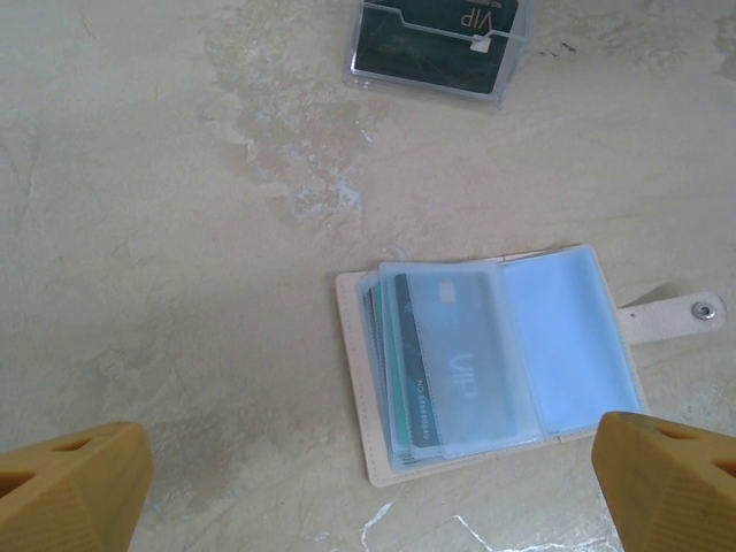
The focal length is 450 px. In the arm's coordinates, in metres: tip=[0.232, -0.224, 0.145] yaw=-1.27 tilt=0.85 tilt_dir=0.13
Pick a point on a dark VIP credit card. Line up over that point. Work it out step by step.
Dark VIP credit card: at (443, 362)
Where the gripper would land: (314, 445)
Offset right in the image ≈ 0.062 m
Offset up in the image ≈ 0.038 m
Image right, in the arm's axes = (cos(yaw), sin(yaw)) = (cos(-1.27), sin(-1.27)) = (0.296, -0.955)
Image up, in the arm's axes = (-sin(yaw), cos(yaw)) = (0.955, 0.296)
Move = offset right · image right + offset up · image up = 0.062 · (0.296, -0.955) + 0.038 · (0.955, 0.296) = (0.055, -0.048) m
New position = tip + move = (0.232, -0.224) + (0.055, -0.048) = (0.287, -0.272) m
Distance to move = √(0.055² + (-0.048)²) = 0.073 m
Lined up before the move (within 0.02 m)? 0.073 ≥ 0.02, so no
